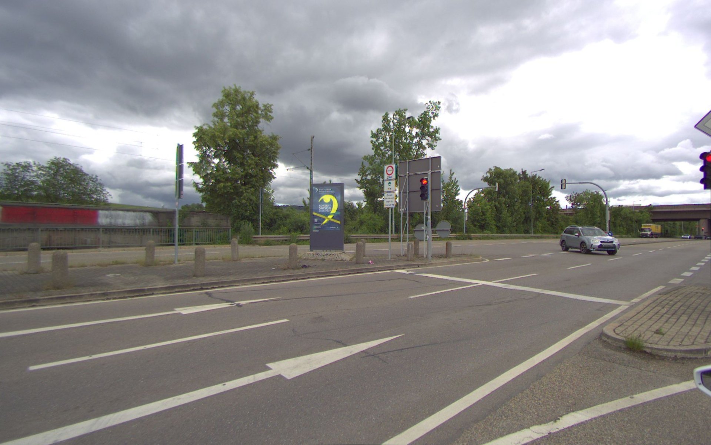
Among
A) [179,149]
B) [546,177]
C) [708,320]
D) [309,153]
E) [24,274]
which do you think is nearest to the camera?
[708,320]

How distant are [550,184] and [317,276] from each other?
66365 millimetres

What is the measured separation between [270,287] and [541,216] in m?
69.6

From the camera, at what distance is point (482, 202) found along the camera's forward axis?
51623mm

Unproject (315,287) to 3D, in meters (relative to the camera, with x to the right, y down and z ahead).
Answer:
(-0.98, 1.37, 8.39)

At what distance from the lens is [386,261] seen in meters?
12.8

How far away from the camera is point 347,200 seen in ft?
187

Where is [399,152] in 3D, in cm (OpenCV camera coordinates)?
(423, -710, 3717)

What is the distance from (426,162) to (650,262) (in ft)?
34.9

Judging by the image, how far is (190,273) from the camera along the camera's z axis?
29.9 feet

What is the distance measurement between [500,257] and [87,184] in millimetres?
47915

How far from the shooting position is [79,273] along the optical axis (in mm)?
9090

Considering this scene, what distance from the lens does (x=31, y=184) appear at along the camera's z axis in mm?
40588

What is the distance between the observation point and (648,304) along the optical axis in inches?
256

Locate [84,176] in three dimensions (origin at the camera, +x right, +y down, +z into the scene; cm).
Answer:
(-3399, -579, 4529)

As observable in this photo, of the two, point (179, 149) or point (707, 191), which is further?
point (179, 149)

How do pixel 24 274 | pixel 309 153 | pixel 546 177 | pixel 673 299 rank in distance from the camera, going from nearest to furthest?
1. pixel 673 299
2. pixel 24 274
3. pixel 309 153
4. pixel 546 177

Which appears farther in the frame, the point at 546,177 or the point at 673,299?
the point at 546,177

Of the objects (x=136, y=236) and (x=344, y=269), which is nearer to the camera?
(x=344, y=269)

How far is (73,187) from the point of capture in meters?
42.7

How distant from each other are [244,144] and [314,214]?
41.3ft

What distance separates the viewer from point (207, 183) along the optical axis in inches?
978

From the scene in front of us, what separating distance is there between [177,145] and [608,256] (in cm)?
2041
